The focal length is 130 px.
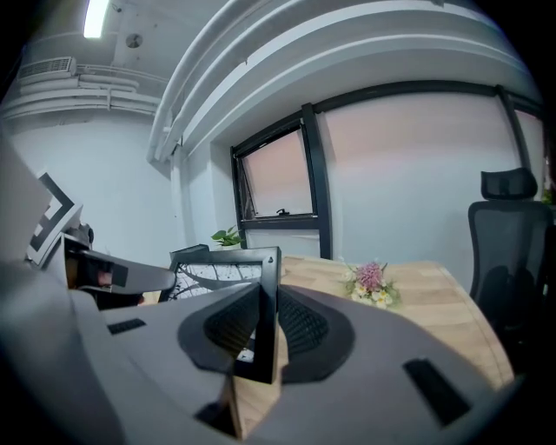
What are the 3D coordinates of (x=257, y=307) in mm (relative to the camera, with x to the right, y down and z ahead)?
(-14, 74, 103)

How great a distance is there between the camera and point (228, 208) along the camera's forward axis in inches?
51.50

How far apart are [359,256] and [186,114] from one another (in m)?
1.818

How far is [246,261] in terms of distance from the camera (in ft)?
0.405

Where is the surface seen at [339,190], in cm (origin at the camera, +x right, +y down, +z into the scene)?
(46.2, -22.1, 85.7)

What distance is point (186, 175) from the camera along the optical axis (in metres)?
1.543

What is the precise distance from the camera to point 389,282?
281 mm

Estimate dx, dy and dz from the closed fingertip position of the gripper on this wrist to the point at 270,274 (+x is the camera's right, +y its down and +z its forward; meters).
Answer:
(0.004, -0.006, 0.007)

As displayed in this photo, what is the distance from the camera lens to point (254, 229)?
1.327 metres

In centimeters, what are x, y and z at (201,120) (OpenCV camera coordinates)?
(-70.0, -99.5, 99.8)

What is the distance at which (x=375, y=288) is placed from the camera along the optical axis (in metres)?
0.259

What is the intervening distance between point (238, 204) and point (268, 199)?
32.4 cm

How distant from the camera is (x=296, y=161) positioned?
1061 millimetres

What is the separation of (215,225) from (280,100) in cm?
117.9

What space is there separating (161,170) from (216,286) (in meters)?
2.243

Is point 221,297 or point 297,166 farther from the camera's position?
point 297,166

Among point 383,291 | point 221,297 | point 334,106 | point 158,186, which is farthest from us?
point 158,186

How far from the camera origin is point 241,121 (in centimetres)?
90.6

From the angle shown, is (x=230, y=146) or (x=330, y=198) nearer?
(x=330, y=198)

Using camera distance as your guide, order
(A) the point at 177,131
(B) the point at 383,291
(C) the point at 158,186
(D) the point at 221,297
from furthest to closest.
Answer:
(C) the point at 158,186 → (A) the point at 177,131 → (B) the point at 383,291 → (D) the point at 221,297

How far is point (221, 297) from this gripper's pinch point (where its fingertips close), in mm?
40

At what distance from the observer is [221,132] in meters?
1.008

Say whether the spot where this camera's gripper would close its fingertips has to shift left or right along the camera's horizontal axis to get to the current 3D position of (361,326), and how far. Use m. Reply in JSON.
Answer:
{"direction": "right", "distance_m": 0.049}

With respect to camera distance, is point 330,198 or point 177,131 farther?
point 177,131

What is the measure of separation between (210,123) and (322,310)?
5.214ft

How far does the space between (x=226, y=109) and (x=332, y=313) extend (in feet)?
4.698

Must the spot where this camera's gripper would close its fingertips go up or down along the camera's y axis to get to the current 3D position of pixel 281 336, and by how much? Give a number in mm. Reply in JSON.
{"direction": "down", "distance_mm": 189}
